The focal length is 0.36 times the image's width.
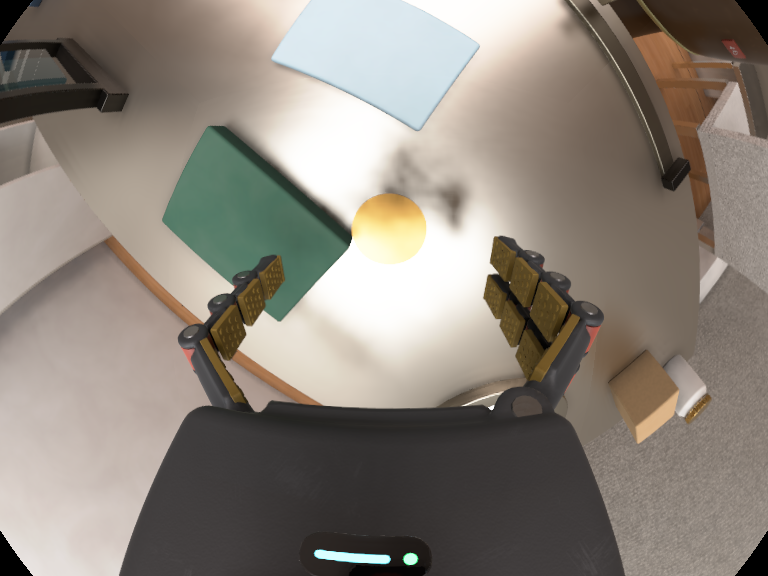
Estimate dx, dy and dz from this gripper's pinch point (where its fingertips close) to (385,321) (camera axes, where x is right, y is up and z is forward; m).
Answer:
(0.001, -0.045, 0.093)

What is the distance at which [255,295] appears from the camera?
0.435ft

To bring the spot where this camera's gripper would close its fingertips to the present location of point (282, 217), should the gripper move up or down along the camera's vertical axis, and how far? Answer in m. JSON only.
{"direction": "up", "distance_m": 0.038}

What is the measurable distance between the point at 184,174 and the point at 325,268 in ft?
0.472

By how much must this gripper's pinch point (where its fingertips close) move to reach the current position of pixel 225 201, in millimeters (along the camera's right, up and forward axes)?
(-122, 53, 10)

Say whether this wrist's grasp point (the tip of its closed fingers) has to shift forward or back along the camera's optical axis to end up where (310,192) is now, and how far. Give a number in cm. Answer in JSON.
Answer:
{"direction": "forward", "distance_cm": 3.4}

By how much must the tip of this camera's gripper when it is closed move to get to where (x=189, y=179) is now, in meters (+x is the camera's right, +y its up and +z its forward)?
(-0.156, 0.073, -0.001)

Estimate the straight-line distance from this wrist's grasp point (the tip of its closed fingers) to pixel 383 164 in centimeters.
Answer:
8.3

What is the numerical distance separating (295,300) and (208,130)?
0.512 ft

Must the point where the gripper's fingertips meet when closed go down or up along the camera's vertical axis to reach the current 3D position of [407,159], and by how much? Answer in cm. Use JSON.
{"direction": "up", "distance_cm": 8.3}

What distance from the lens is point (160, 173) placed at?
0.607 feet

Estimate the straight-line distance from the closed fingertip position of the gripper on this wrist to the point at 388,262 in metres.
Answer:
0.060

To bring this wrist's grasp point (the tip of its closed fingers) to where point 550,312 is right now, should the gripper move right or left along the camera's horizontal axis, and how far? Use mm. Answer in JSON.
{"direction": "right", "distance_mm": 66}

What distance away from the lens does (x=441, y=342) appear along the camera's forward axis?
0.274 meters

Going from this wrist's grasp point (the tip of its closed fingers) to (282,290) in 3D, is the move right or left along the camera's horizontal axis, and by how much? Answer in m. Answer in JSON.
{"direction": "left", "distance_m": 0.085}

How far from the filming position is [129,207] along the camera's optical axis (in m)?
0.198

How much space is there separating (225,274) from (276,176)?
9.5 centimetres

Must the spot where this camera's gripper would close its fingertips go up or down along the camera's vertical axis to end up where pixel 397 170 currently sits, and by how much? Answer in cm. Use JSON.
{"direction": "up", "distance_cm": 7.6}

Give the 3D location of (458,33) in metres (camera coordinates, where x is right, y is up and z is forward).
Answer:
(0.054, 0.183, 0.131)

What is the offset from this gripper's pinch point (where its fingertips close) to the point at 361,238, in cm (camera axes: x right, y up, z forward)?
(-1.9, 2.7, 4.9)
